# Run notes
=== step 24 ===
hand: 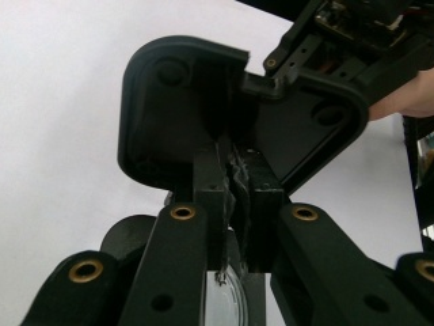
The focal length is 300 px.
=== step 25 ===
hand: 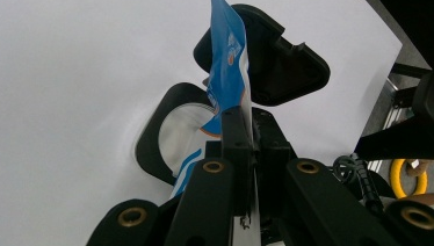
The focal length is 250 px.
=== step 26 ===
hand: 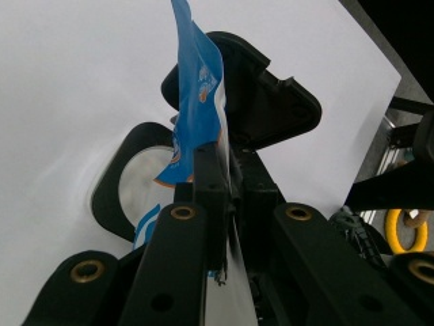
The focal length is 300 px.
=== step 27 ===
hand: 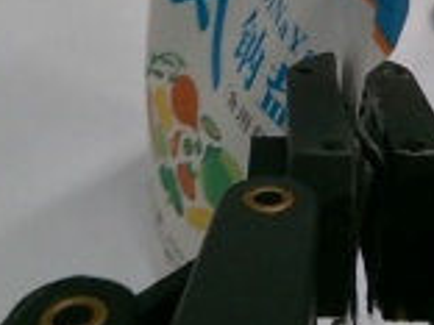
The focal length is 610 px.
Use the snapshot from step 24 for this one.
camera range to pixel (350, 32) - 156 mm
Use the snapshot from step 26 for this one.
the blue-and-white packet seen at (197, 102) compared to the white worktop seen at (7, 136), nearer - the blue-and-white packet
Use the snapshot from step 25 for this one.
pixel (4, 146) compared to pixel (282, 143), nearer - pixel (282, 143)
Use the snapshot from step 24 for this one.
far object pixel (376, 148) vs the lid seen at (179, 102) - pixel (376, 148)
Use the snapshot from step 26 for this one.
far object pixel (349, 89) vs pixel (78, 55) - pixel (349, 89)
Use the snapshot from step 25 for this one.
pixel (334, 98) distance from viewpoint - 352 mm
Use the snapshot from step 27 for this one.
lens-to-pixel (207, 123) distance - 158 mm
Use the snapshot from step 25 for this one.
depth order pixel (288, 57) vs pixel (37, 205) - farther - pixel (37, 205)
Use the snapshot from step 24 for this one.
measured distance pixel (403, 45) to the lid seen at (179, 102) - 121 mm
